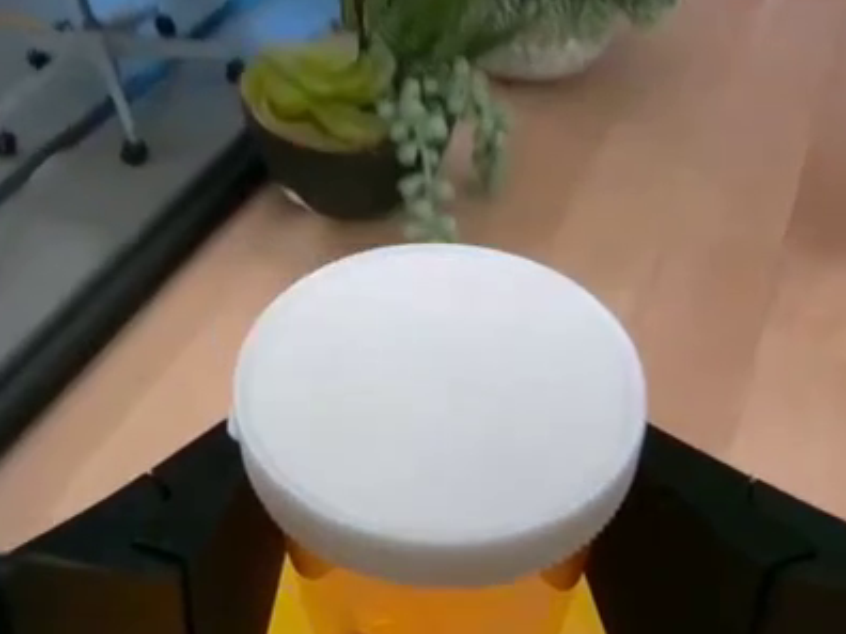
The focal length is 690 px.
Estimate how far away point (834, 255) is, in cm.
30.5
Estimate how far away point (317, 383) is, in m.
0.069
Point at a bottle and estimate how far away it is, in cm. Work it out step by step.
Pixel: (441, 415)
Edges: (244, 456), (635, 456)
Size in pixels = 635 - 244 = 391 px
Physical size ≈ 3.6 cm
Distance = focal length · physical size / size in pixels = 690 · 3.6 / 391 = 6.4 cm
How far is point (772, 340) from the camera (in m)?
0.278
